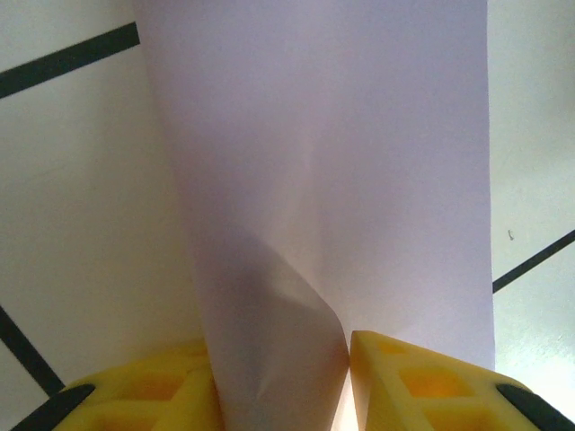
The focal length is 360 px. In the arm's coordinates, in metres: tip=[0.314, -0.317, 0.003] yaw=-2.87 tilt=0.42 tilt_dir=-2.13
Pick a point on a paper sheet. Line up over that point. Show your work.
Paper sheet: pixel (326, 121)
Going straight down, the gripper lands at: (291, 347)
Gap right in the picture ≈ 0.008 m
Gap up in the picture ≈ 0.057 m
Picture right, in the arm's axes = (cos(yaw), sin(yaw)) = (cos(-2.87), sin(-2.87)) = (-0.963, -0.268)
Picture up, in the arm's axes = (-sin(yaw), cos(yaw)) = (0.268, -0.963)
Move = gap right × picture right + gap up × picture up = 0.008 × (-0.963, -0.268) + 0.057 × (0.268, -0.963) = (0.008, -0.057) m
New position = tip + move = (0.314, -0.317) + (0.008, -0.057) = (0.322, -0.374) m
Length of the move = √(0.008² + (-0.057)²) = 0.058 m
Lined up before the move (within 0.02 m)? 0.058 ≥ 0.02, so no
